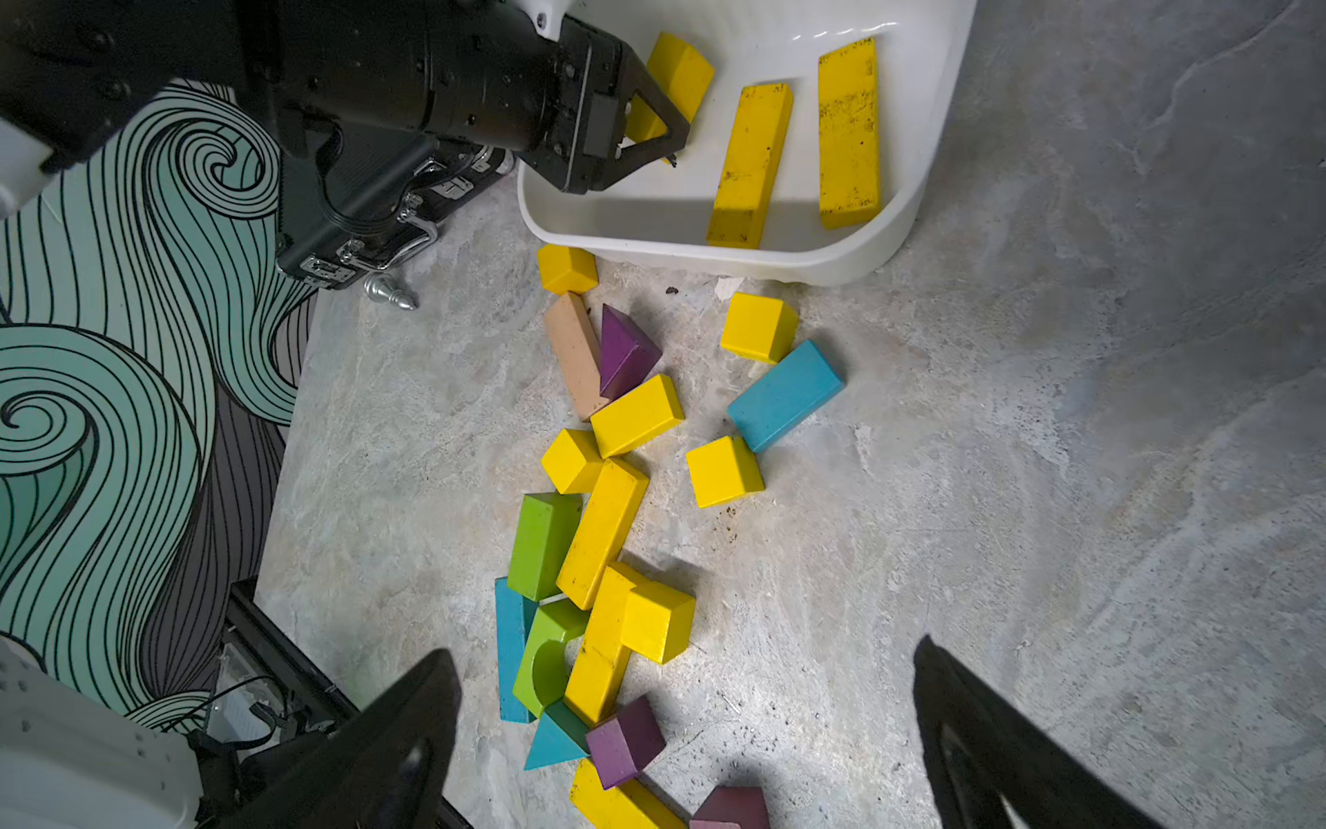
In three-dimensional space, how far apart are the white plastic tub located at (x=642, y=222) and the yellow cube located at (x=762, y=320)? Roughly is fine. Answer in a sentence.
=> The direct distance between the white plastic tub located at (x=642, y=222) and the yellow cube located at (x=762, y=320) works out to 13 centimetres.
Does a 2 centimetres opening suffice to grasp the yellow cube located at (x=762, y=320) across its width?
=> No
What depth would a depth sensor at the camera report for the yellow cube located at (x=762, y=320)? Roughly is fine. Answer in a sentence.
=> The camera's distance to the yellow cube located at (x=762, y=320) comes out to 25 centimetres.
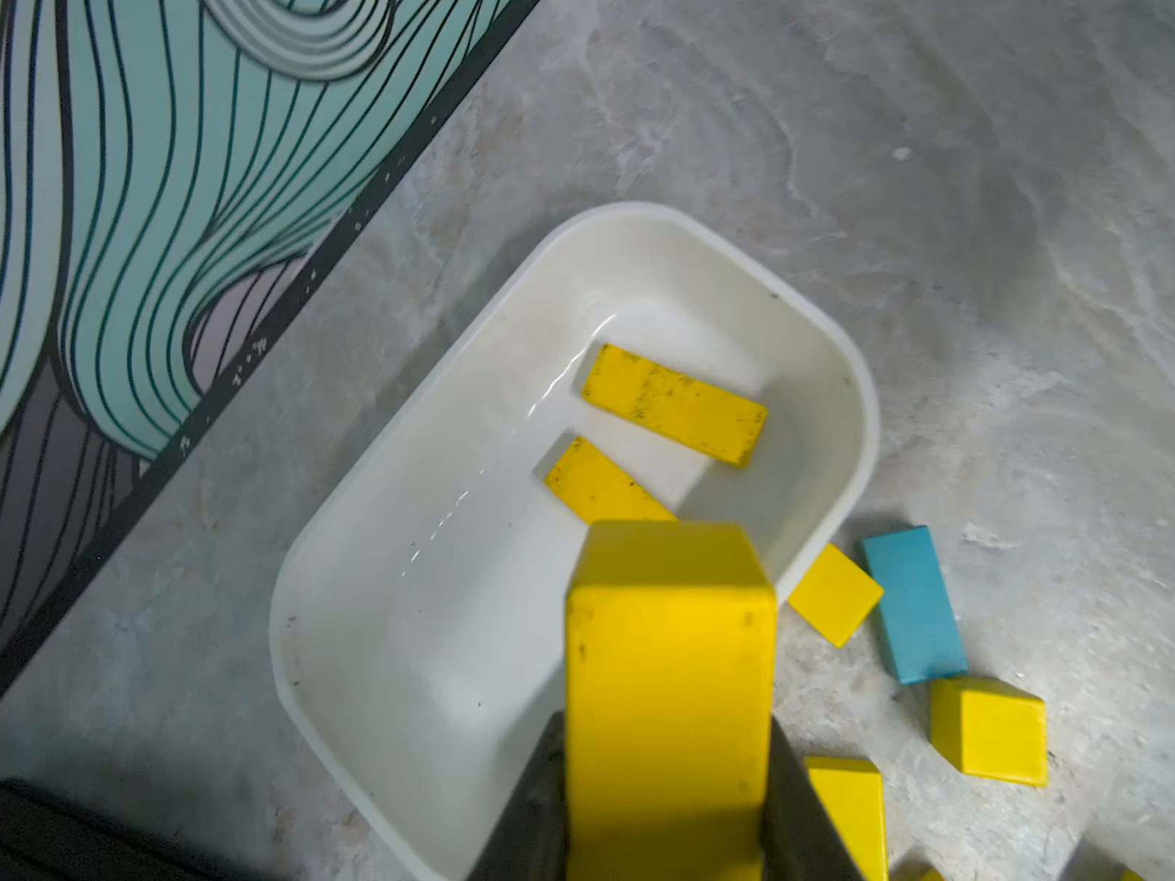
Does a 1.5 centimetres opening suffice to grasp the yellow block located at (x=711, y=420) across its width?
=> No
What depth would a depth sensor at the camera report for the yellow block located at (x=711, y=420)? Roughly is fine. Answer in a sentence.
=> The camera's distance to the yellow block located at (x=711, y=420) comes out to 24 centimetres.
